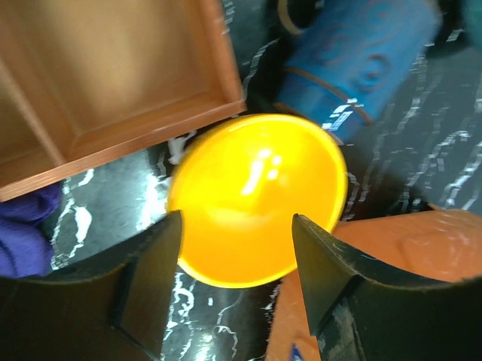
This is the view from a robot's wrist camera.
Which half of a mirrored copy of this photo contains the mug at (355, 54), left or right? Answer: left
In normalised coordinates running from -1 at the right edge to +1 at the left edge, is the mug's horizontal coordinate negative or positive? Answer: negative
